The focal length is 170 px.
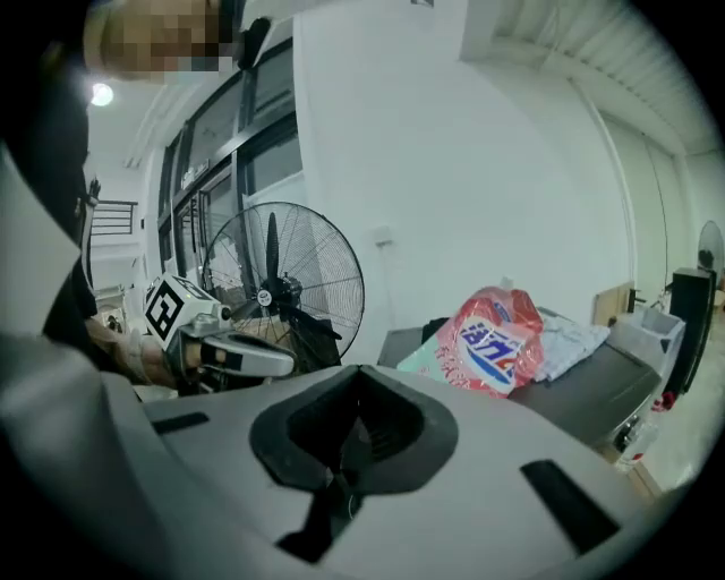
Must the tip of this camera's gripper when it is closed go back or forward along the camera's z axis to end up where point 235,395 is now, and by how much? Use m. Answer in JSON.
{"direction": "back", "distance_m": 0.055}

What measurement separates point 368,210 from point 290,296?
0.571 m

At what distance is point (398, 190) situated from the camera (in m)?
0.786

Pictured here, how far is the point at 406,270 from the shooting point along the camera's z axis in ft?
2.780

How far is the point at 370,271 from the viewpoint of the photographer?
894 millimetres

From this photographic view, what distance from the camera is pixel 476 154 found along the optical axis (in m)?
0.651

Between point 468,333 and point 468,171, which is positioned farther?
point 468,171

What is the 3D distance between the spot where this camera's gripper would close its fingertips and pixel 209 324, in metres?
0.186

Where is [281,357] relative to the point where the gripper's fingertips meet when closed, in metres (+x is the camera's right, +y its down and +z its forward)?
(-0.081, 0.026, 0.062)

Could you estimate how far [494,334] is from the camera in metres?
0.243

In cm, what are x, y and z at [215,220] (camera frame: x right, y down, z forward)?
(-169.5, -75.1, 154.9)

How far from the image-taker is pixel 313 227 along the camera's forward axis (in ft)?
2.213

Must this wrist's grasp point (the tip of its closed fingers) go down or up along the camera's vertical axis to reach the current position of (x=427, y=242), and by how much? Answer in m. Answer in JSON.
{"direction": "up", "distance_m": 0.261}

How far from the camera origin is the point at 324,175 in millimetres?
857

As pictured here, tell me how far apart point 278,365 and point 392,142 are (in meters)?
1.050

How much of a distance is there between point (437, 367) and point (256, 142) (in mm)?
2179

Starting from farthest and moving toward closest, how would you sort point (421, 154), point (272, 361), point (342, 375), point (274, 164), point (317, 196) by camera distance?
point (274, 164)
point (317, 196)
point (421, 154)
point (272, 361)
point (342, 375)

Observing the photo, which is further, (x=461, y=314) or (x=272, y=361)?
(x=461, y=314)

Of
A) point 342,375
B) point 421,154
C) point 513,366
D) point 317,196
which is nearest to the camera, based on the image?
point 342,375

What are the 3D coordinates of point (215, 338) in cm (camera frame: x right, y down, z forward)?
(-16.7, 6.1, 15.5)

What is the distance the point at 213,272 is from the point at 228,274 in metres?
0.324

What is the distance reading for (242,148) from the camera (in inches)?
49.51

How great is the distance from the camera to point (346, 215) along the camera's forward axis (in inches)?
34.38

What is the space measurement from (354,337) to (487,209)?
88.6 cm

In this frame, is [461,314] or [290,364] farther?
[461,314]

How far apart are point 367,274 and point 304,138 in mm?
942

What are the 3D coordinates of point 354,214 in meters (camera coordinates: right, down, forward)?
(-0.043, -0.372, 0.862)
